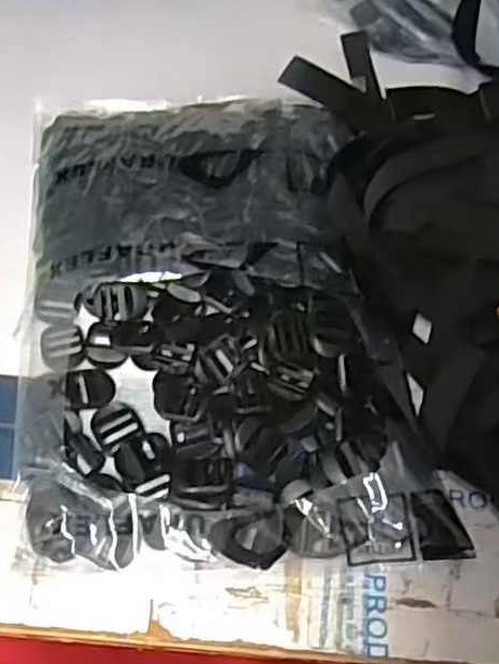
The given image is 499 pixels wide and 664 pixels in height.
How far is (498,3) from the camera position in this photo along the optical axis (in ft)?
1.74

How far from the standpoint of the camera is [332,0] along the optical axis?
0.69 metres

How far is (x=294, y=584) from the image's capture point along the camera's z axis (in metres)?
0.41

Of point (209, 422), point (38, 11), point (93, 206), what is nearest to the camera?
point (209, 422)

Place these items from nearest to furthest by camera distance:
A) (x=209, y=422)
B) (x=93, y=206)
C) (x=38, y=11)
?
1. (x=209, y=422)
2. (x=93, y=206)
3. (x=38, y=11)

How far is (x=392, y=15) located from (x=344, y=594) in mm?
512

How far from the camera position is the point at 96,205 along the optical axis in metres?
0.51

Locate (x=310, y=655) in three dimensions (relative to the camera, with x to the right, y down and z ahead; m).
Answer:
(0.037, 0.194, 0.395)

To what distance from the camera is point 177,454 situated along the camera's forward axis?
1.455ft

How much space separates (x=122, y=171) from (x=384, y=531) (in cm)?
32.3

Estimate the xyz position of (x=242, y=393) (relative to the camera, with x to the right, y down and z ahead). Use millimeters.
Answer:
(-5, 43, 462)

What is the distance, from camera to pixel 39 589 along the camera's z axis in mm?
407

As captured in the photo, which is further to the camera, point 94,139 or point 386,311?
point 94,139

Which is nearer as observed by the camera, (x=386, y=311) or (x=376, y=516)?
(x=376, y=516)

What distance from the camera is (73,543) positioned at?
0.41 metres

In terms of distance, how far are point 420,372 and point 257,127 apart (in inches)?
9.27

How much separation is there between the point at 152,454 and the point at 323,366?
13.2 centimetres

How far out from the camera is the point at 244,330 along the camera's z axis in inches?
19.38

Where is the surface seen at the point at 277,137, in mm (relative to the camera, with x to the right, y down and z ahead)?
(22, -155, 539)

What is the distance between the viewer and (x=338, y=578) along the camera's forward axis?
417mm

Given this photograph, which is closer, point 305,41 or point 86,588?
point 86,588

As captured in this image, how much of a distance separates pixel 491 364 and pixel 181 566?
0.23m

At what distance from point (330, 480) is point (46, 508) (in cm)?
18.2
